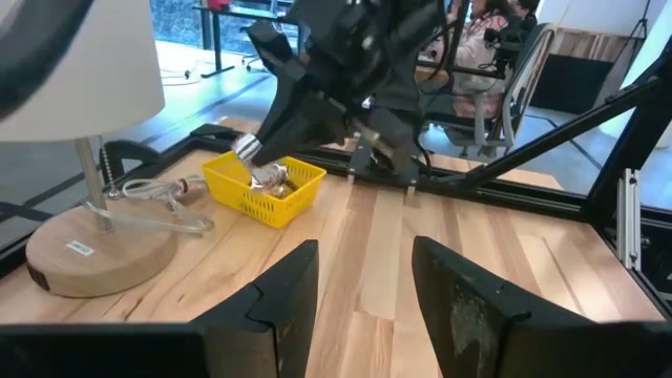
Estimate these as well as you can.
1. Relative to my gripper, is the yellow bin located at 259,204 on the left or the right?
Left.
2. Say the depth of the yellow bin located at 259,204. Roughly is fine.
46 cm.
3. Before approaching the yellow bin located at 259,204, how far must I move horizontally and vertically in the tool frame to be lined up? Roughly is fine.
Left: 12 cm, then down: 12 cm.
